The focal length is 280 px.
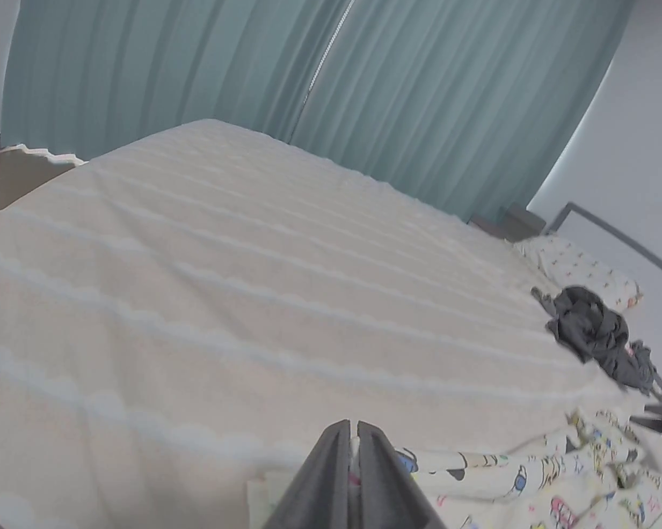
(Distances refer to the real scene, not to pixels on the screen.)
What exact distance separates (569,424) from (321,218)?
0.520 metres

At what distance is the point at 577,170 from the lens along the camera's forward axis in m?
1.381

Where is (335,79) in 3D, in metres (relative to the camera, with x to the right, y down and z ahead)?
(0.011, -0.867, 1.173)

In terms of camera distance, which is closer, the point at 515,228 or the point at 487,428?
the point at 487,428

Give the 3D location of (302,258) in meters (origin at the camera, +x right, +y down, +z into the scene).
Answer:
(-0.037, -0.008, 0.364)

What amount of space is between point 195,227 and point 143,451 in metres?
0.262

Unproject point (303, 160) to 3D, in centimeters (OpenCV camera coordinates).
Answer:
(-9.8, -35.7, 92.8)

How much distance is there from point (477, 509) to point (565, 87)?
221.9cm

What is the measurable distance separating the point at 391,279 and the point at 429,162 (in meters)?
1.281

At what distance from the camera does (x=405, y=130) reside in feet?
4.406

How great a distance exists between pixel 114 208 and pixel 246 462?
0.317 m

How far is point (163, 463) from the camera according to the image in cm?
11.6

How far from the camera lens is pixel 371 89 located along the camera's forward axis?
1215mm

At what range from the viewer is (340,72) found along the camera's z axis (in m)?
1.157

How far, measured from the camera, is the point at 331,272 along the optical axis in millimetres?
362

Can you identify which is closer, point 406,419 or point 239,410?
point 239,410

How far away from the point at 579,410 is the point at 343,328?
0.393 metres

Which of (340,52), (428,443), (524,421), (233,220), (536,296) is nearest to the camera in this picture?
(428,443)

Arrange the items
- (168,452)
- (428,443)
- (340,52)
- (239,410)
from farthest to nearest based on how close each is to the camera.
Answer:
(340,52), (428,443), (239,410), (168,452)

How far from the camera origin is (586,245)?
1235mm

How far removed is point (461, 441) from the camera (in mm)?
199

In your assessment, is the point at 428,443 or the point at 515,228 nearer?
the point at 428,443

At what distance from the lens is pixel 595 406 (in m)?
0.323
